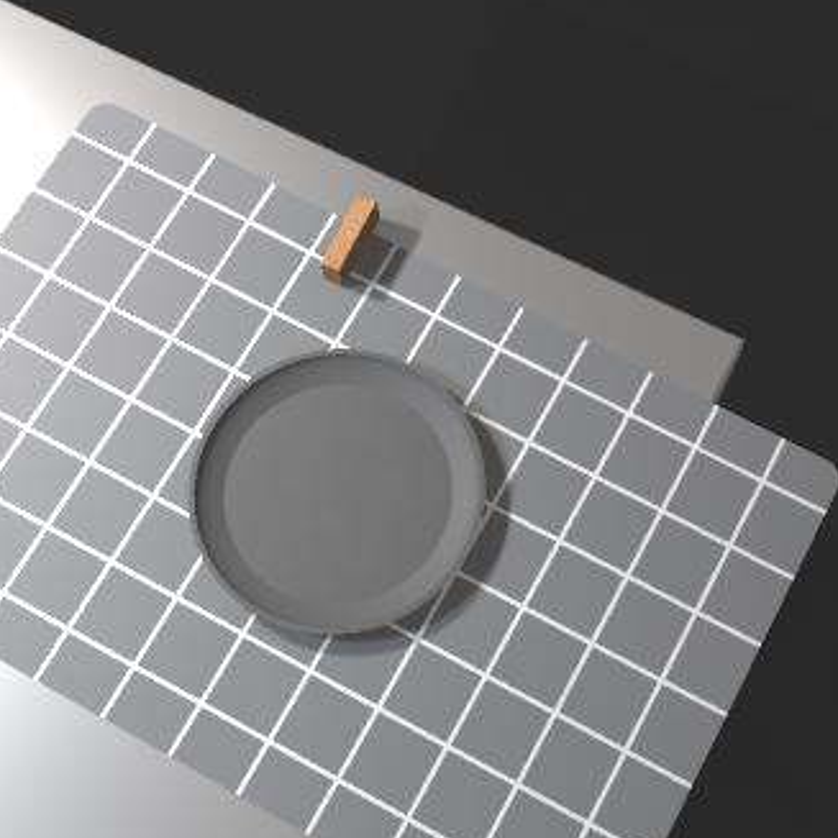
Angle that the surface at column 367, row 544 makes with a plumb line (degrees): 90
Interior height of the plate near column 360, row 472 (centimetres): 1.0
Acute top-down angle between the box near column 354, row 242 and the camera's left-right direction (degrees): 64
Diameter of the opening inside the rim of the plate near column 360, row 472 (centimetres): 17.3
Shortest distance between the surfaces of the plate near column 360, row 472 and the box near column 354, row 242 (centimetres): 4.7
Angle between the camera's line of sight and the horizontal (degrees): 71
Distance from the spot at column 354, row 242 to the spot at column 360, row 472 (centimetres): 14.7
